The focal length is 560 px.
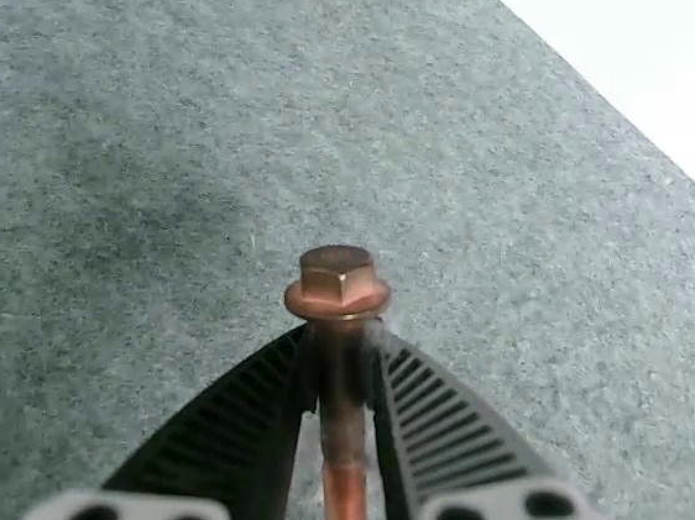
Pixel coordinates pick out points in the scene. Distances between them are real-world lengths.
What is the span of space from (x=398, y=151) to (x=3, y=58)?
222 millimetres

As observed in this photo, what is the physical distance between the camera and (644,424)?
0.306 metres

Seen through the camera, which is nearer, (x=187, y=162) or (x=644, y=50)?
(x=187, y=162)

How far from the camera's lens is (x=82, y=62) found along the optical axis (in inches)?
12.11

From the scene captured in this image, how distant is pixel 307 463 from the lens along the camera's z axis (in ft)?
0.796

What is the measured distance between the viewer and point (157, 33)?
0.332 meters

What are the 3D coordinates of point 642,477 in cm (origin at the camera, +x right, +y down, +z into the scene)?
(15.3, 11.3, 29.0)

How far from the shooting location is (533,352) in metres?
0.305

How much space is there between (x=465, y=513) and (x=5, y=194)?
0.866 feet

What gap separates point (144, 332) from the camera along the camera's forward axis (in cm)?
25.1

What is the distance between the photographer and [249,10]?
0.364 m

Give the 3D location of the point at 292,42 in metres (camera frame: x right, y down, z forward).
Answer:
(-0.036, -0.142, 0.363)

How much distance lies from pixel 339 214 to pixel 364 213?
15 mm

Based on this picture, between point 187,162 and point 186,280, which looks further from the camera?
point 187,162

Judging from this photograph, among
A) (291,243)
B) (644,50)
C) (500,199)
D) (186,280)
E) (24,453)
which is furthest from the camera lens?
(644,50)

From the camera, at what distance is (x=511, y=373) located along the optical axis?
29.5cm

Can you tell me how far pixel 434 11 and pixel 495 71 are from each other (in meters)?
0.067

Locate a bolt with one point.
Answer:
(336,285)
